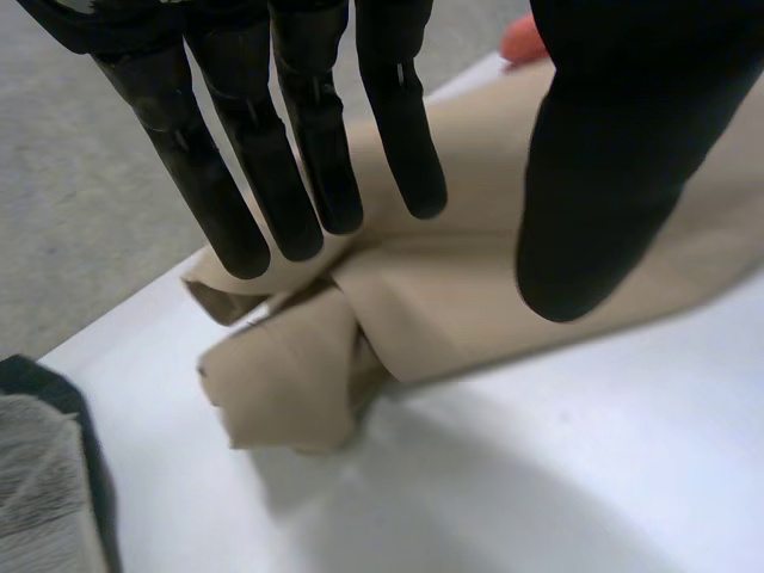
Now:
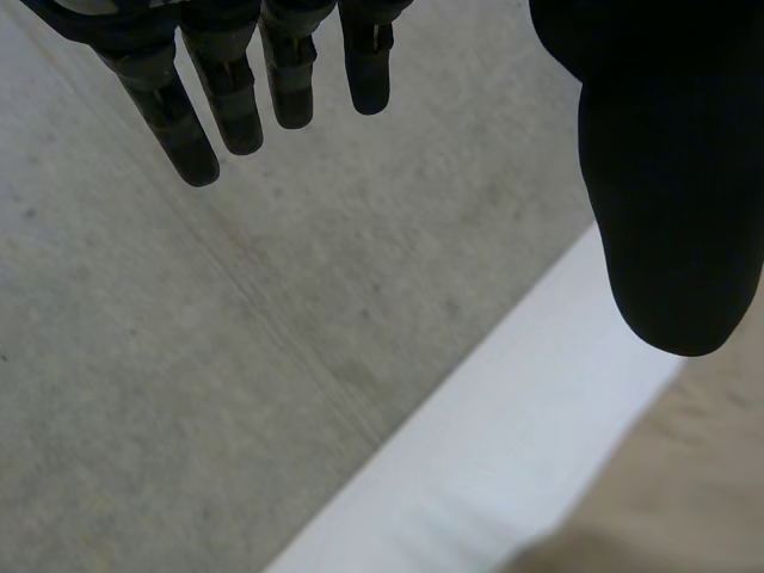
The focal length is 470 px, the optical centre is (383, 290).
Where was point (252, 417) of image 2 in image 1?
[105, 169]
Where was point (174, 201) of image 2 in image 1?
out of view
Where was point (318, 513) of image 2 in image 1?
[167, 271]
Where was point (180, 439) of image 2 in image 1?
[24, 174]
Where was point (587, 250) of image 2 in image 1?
[452, 88]
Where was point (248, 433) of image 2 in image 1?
[101, 184]
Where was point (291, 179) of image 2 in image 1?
out of view
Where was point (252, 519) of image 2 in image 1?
[101, 264]
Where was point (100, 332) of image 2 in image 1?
out of view
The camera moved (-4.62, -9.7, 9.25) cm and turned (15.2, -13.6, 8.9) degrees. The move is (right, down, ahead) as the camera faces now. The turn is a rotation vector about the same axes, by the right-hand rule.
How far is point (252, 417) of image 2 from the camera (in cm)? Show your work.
In image 1: (105, 169)
Lens distortion: small
With the camera's turn undone = (105, 169) rotated by (-15.2, 13.6, -8.9) degrees = (239, 333)
Parallax in y = 333 - 417 = -84 px
Pixels from centre = 333 - 290 = 43 px
Depth = (focal length * move down - pixels from centre * move ahead) / parallax = (470 * (-9.7) - 43 * 9.25) / (-84) = (-4559 - 397.75) / (-84) = -4956.75 / (-84) = 59.0 cm
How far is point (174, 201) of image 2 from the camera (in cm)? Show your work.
In image 1: out of view, so can't triangulate
Depth: about 57.6 cm
